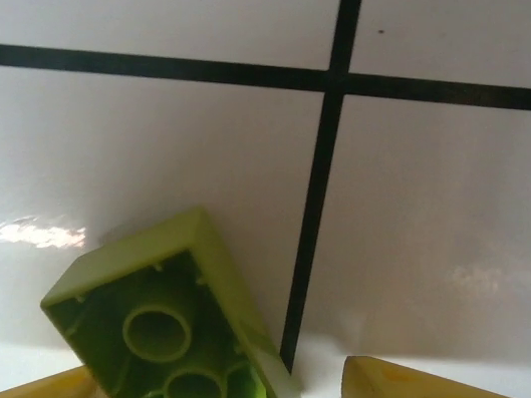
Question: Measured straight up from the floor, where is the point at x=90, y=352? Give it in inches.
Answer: 0.9

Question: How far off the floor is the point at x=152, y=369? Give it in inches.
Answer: 0.8

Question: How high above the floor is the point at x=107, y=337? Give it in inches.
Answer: 0.8

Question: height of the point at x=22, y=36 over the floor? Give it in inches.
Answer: 0.0

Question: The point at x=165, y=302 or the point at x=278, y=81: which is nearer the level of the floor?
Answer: point at x=278, y=81

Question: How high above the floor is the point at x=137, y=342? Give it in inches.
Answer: 0.9

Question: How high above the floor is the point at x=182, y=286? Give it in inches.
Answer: 0.7

